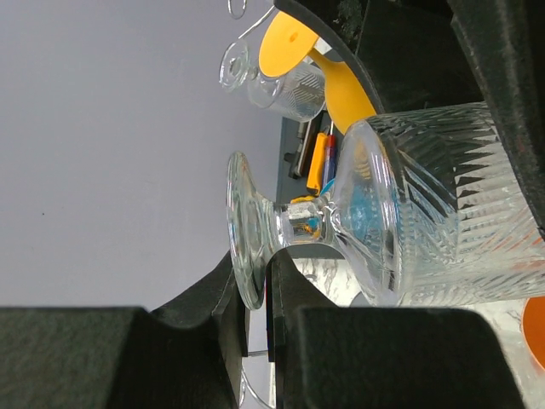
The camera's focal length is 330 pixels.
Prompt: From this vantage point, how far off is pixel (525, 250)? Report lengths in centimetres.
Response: 8.9 cm

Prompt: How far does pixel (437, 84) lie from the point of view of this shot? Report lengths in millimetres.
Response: 144 mm

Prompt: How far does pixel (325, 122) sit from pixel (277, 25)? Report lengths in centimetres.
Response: 40.5 cm

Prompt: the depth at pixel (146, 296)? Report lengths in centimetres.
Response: 65.3 cm

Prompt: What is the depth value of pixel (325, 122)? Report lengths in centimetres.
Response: 68.1 cm

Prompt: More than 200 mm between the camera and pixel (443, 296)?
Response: No

